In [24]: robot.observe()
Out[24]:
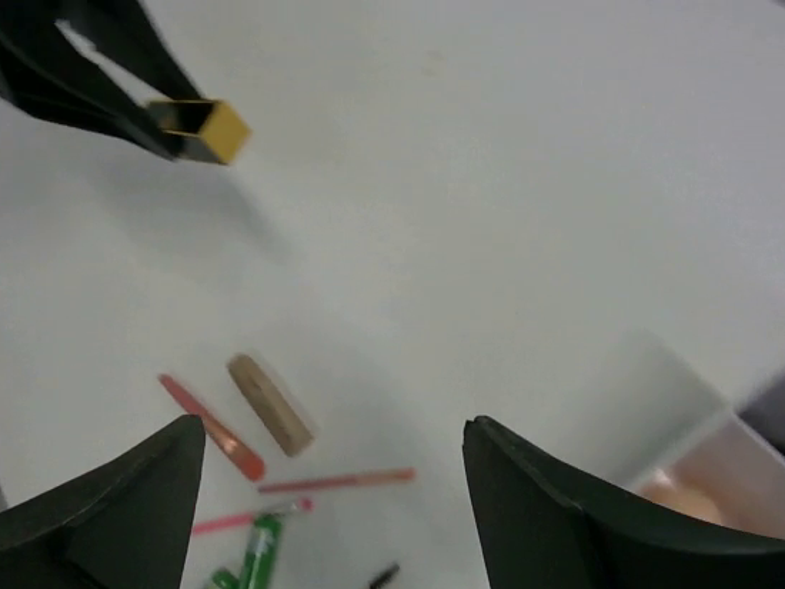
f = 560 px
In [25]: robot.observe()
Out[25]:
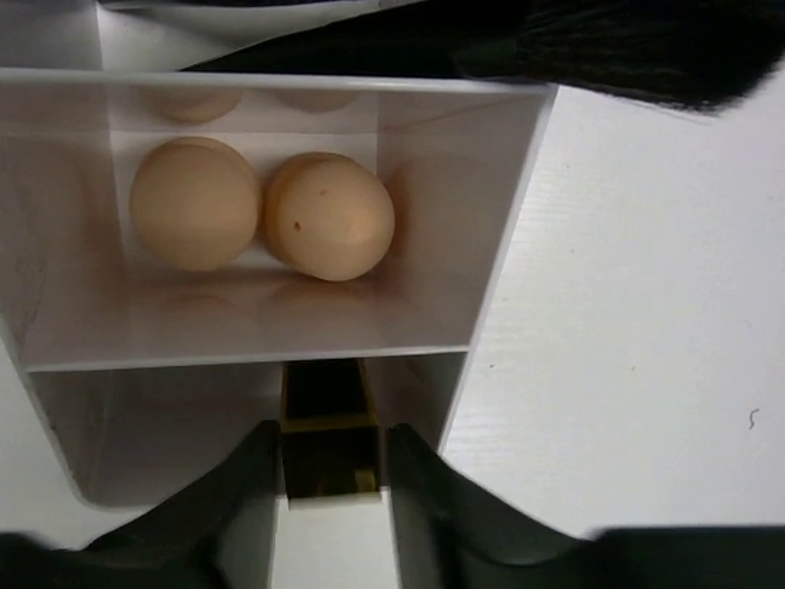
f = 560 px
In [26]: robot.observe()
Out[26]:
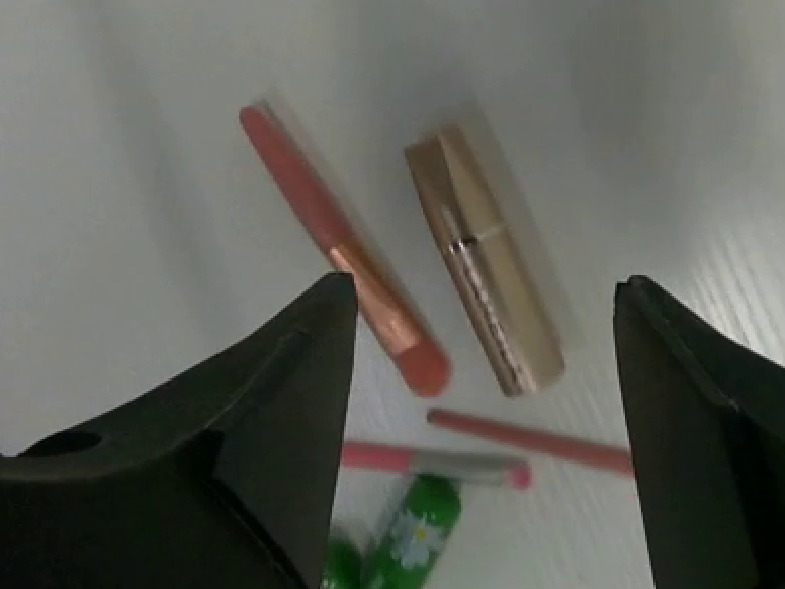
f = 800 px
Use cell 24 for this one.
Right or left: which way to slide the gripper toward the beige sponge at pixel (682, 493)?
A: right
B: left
A: right
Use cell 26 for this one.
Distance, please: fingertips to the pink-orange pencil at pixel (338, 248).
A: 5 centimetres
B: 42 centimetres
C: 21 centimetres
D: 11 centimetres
D: 11 centimetres
